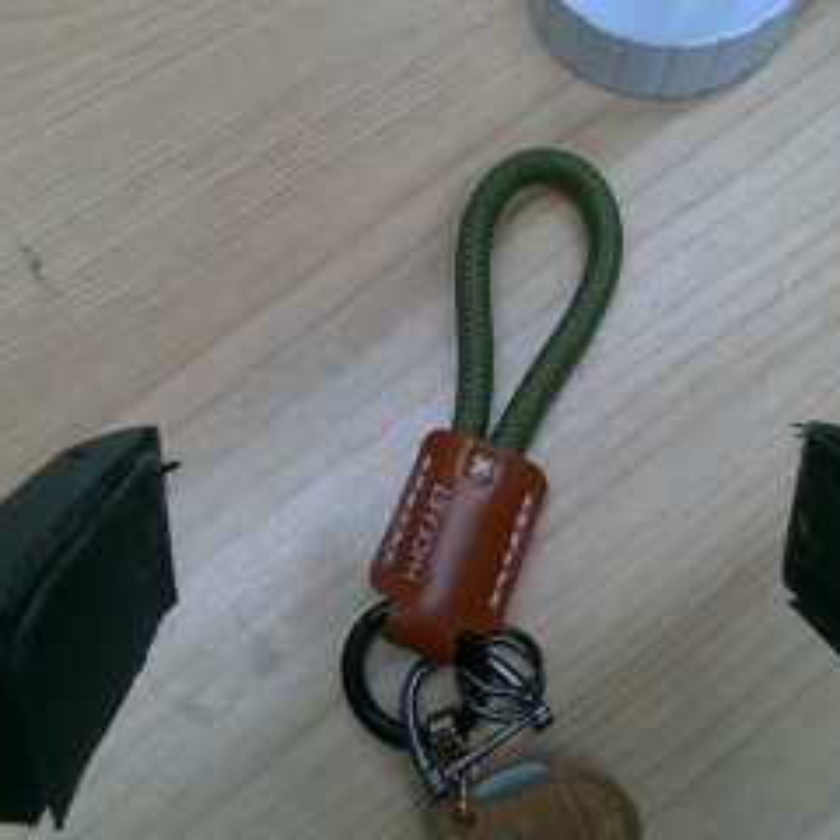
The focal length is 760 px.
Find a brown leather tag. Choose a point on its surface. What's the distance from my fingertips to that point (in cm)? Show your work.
Where the fingertips would meet: pixel (460, 470), depth ≈ 11.4 cm
Brown leather tag: pixel (449, 558), depth ≈ 13.6 cm
Forward = object depth − fingertip depth = 13.6 − 11.4 = 2.2 cm
Right of the fingertips ≈ 0.0 cm
Down from the fingertips ≈ 1.7 cm
Straight-line distance = √(forward² + right² + down²) = √(2.2² + 0.0² + 1.7²) = 2.8 cm
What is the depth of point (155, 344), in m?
0.163
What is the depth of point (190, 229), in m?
0.169
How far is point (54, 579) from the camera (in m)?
0.069
